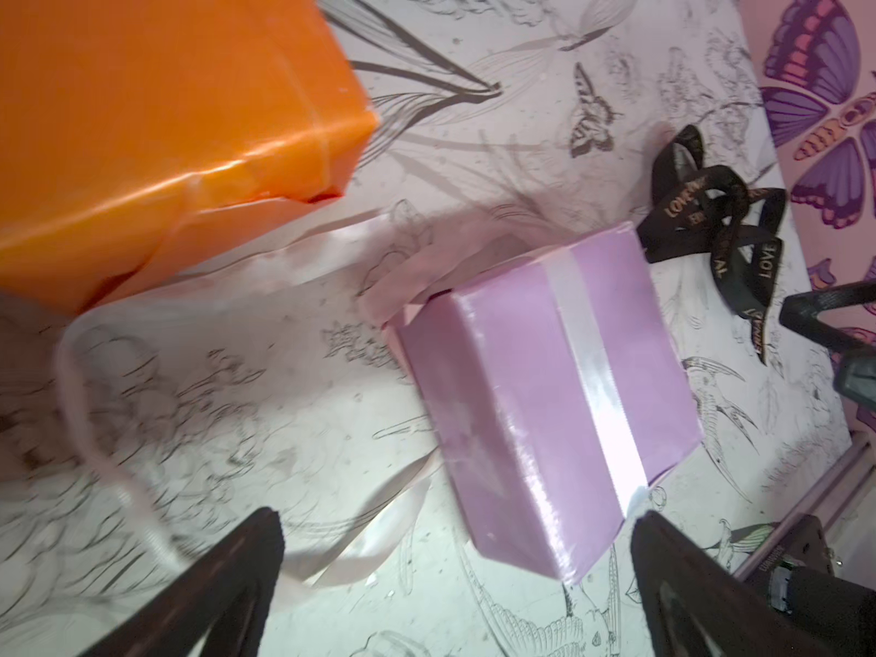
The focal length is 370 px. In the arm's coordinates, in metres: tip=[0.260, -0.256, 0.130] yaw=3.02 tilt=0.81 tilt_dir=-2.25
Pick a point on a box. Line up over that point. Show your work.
Box: pixel (522, 347)
Going straight down, the gripper lands at: (352, 462)
Error right in the picture ≈ 0.053 m
Error up in the picture ≈ 0.052 m
Picture right, in the arm's axes = (cos(yaw), sin(yaw)) = (cos(3.02), sin(3.02)) = (-0.993, 0.121)
Picture up, in the arm's axes = (-sin(yaw), cos(yaw)) = (-0.121, -0.993)
Move = error right × picture right + error up × picture up = 0.053 × (-0.993, 0.121) + 0.052 × (-0.121, -0.993) = (-0.059, -0.045) m
Goal = tip + move = (0.260, -0.256) + (-0.059, -0.045) = (0.201, -0.301) m
Length of the move = √((-0.059)² + (-0.045)²) = 0.074 m
Lined up before moving (within 0.02 m)? 0.074 ≥ 0.02, so no
